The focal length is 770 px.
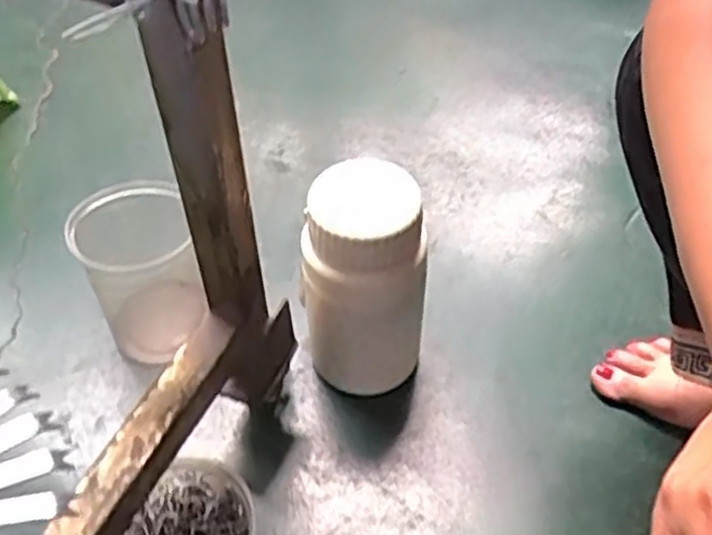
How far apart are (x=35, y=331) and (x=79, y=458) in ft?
0.475

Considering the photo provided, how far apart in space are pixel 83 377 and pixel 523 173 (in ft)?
1.672

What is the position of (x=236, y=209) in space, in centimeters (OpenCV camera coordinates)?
(-7.1, -3.5, 45.9)

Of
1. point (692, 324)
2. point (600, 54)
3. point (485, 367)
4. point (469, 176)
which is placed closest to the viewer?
point (692, 324)

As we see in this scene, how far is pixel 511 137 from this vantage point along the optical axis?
91.2cm

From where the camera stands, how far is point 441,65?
0.999m

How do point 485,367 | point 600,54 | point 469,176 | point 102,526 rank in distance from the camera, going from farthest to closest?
point 600,54
point 469,176
point 485,367
point 102,526

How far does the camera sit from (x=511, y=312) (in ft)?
2.470

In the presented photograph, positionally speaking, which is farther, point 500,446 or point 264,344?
point 500,446

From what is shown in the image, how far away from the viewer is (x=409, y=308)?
2.018ft

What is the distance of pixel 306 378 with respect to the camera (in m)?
0.687

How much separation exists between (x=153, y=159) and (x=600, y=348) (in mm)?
559

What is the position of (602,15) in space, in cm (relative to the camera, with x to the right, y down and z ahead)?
(33.9, -34.5, 105.1)

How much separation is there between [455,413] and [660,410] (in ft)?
0.567

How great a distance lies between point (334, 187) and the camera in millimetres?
583

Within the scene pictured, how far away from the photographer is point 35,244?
748mm

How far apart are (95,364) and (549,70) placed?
669mm

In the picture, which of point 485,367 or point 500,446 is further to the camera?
point 485,367

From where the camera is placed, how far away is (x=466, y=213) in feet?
2.715

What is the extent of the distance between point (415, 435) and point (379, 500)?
6.5cm

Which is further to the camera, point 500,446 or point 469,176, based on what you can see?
point 469,176

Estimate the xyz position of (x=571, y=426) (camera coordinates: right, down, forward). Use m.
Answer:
(0.183, 0.135, 0.648)

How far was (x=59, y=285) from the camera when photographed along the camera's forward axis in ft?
2.389
